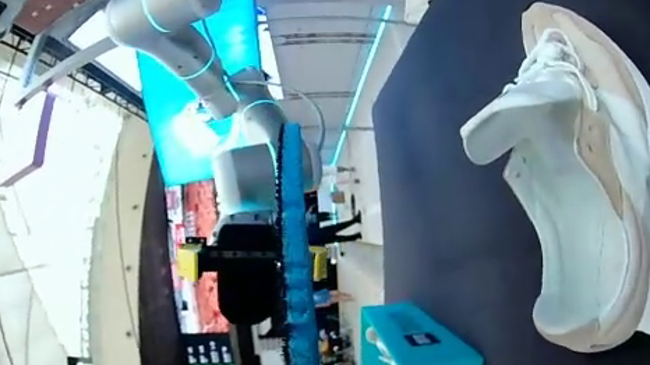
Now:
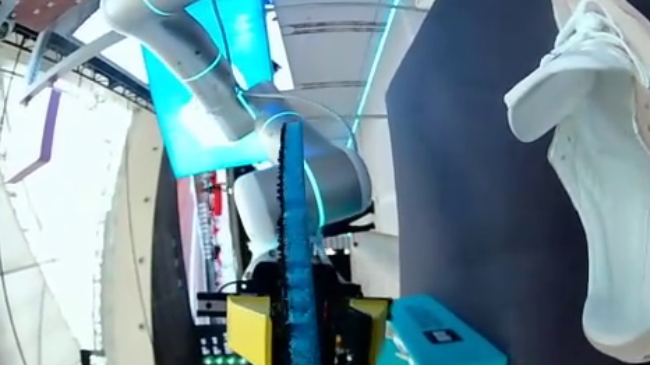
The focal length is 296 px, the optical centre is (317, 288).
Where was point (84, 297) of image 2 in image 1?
[72, 303]
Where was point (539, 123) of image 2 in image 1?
[493, 148]
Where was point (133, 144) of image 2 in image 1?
[122, 150]
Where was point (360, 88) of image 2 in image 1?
[349, 99]
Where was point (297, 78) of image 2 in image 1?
[287, 88]
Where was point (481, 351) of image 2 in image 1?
[459, 352]
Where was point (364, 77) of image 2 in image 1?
[353, 88]
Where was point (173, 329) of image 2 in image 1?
[160, 337]
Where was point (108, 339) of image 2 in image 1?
[95, 346]
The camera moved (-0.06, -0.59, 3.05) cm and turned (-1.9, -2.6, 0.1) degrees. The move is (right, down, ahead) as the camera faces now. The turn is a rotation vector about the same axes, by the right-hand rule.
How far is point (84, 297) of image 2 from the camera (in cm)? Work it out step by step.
In image 1: (72, 303)
Lens distortion: too large to triangulate
Depth by eye ≈ 426.2 cm
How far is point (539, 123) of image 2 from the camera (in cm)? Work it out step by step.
In image 1: (493, 148)
Lens distortion: too large to triangulate
Depth by eye ≈ 10.2 cm
